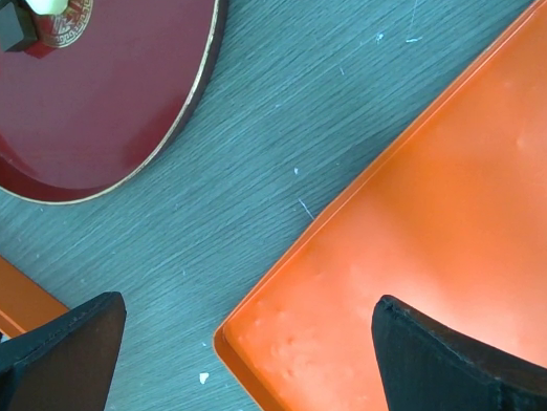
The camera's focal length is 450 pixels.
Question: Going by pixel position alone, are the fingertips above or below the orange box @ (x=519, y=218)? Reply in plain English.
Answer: The fingertips appear below the orange box @ (x=519, y=218) in the picture.

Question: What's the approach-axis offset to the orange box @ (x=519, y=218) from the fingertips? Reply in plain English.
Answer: Roughly 8.1 cm.

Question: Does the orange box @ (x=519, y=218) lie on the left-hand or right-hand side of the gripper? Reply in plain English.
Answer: From what I can see, right.

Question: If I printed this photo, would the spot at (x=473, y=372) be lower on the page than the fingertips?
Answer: Yes.

